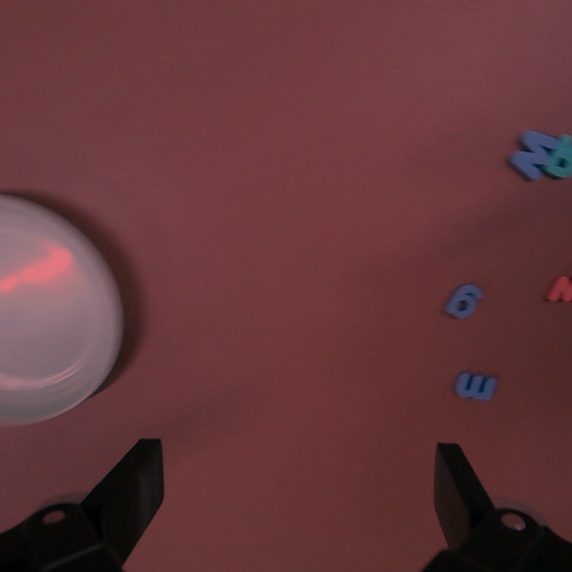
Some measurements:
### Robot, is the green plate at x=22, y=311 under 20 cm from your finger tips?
No

